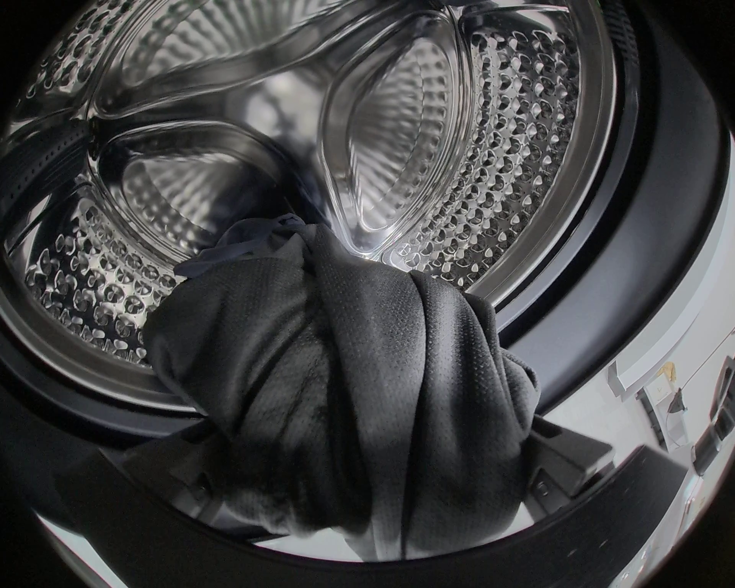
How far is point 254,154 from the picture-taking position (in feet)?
0.55

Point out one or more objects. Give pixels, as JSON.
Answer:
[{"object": "drum", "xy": [398, 138]}]

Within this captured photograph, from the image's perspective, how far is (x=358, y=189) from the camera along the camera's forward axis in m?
0.26

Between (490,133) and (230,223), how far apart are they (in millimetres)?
385

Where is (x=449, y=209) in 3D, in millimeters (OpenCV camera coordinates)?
(129, -131, 286)

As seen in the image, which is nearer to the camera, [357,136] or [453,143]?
[357,136]

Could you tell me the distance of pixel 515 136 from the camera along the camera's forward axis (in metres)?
0.17

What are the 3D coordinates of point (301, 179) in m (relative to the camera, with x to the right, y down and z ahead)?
(-0.077, -0.131, 0.204)

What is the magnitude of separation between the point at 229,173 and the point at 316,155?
0.341ft

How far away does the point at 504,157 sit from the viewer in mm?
198

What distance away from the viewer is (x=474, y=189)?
0.811 ft

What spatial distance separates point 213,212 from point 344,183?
0.18 meters

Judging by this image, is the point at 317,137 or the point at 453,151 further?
the point at 453,151

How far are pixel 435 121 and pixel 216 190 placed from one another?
0.32 meters

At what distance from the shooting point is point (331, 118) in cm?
16.3

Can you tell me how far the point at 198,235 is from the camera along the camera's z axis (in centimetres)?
22.3

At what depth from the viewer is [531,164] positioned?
0.17 metres

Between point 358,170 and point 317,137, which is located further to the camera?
point 358,170
